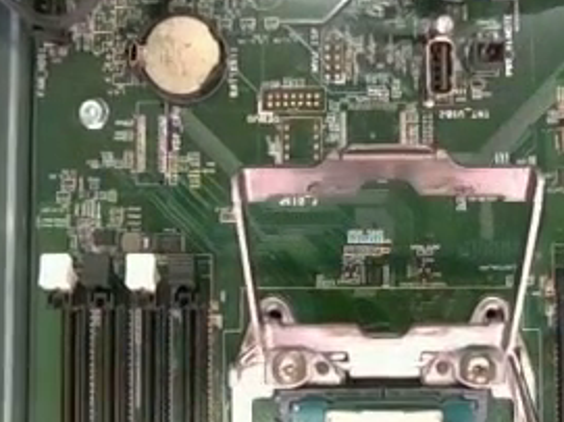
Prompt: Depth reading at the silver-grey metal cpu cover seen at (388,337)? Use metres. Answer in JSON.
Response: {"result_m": 0.204}

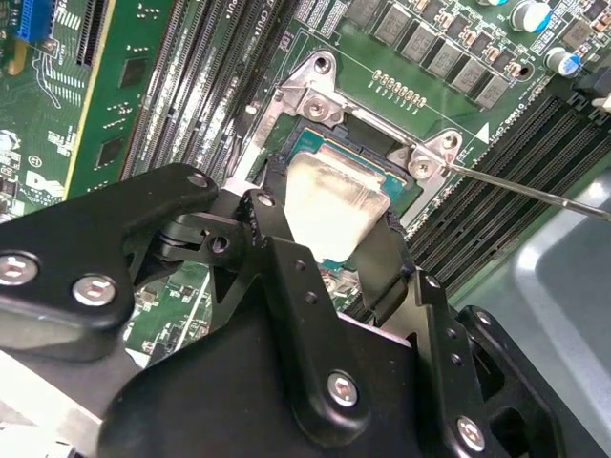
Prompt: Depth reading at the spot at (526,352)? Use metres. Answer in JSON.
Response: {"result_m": 0.150}

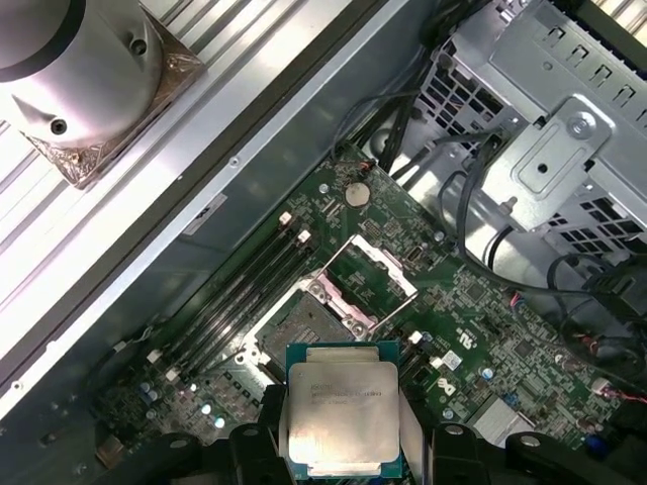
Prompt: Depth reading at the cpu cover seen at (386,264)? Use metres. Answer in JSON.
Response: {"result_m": 0.315}

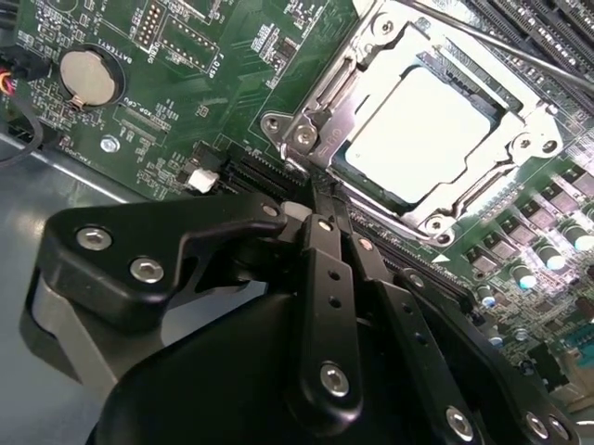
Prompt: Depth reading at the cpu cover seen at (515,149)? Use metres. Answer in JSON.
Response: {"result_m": 0.138}

